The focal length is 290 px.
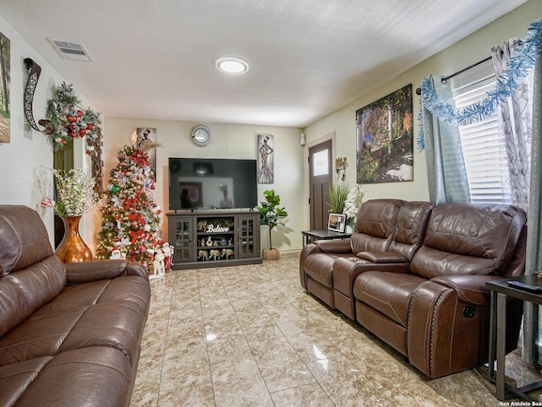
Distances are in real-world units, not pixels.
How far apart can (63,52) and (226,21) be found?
1688mm

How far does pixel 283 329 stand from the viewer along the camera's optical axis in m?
2.53

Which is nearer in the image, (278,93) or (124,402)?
(124,402)

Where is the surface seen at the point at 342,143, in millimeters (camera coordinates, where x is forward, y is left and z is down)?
(4487, -1110, -931)

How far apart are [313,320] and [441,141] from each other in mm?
2042

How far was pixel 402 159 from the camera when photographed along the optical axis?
3.23m

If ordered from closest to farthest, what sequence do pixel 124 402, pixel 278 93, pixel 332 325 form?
pixel 124 402 < pixel 332 325 < pixel 278 93

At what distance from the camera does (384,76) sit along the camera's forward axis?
3339 millimetres

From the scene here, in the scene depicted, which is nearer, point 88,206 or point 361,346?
point 361,346

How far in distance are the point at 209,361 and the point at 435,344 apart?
147cm

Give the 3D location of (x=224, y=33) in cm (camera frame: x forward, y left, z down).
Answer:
(247, 39, -143)

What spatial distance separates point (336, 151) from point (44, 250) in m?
3.84

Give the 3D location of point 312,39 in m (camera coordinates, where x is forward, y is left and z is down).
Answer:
(2.56, -0.37, -1.44)

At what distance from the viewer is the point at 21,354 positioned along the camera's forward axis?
1.27 m

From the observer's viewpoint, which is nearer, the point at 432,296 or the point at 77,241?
the point at 432,296

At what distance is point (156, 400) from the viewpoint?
168cm

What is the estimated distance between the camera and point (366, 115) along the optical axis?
383 centimetres

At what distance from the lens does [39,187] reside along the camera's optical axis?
9.52ft

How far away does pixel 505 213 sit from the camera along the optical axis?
2.01m

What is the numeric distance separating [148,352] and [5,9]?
8.98 feet

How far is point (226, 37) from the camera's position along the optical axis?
99.4 inches

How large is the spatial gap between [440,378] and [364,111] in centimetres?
313

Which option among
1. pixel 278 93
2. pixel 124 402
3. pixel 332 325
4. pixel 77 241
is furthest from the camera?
pixel 278 93
